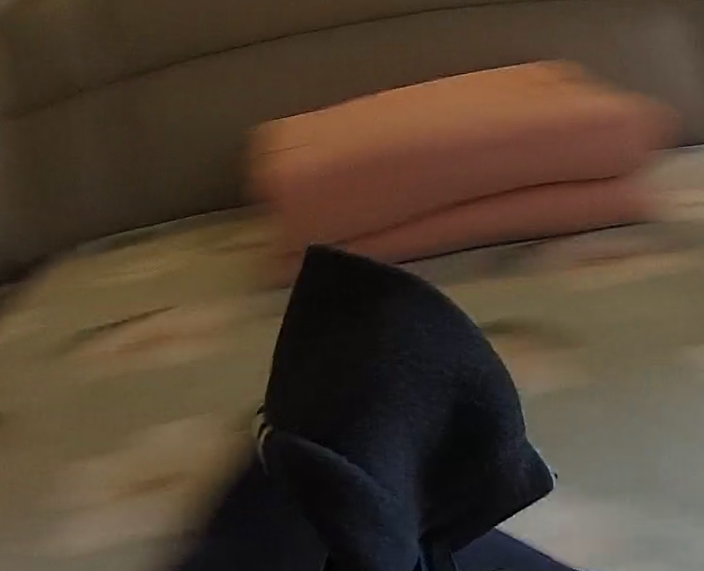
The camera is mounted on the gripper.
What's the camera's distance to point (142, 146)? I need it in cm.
140 cm

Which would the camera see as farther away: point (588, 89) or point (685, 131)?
point (685, 131)

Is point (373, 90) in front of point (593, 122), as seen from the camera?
no

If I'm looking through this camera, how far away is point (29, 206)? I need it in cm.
144 cm

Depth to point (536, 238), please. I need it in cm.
94 cm

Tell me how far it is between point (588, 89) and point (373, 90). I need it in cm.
50 cm

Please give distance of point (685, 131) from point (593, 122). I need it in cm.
60 cm

